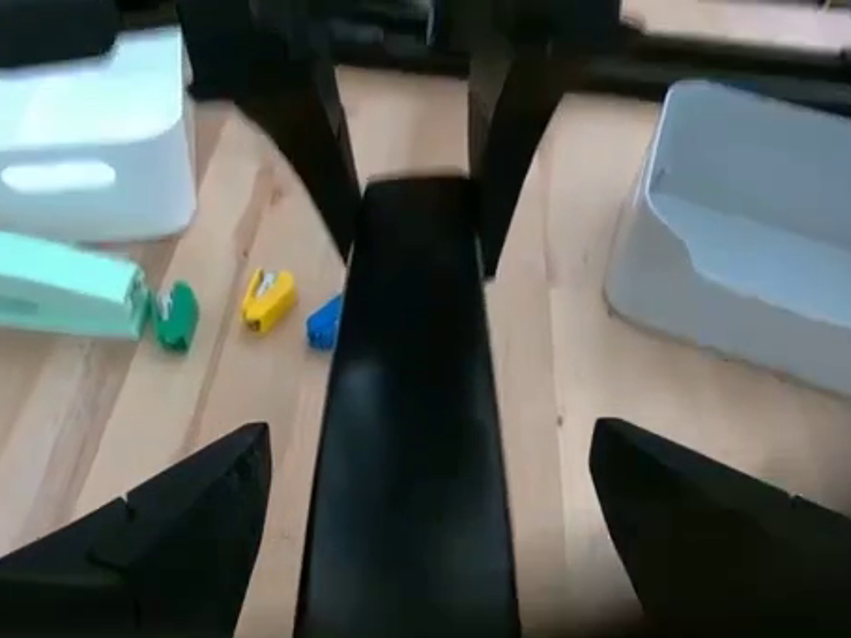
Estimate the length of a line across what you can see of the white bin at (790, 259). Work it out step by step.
Physical size ≈ 15.3 cm
Opposite edges: (774, 368), (840, 118)
Size in pixels = √((840 - 774)² + (368 - 118)²) = 259 px
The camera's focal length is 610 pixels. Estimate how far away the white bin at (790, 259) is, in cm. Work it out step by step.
Depth = focal length × physical size / size in pixels = 610 × 15.3 / 259 = 36.0 cm
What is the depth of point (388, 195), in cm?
17.4
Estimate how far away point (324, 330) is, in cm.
33.3
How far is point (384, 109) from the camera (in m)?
0.468
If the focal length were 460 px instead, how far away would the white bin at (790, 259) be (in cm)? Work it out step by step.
Depth = focal length × physical size / size in pixels = 460 × 15.3 / 259 = 27.2 cm
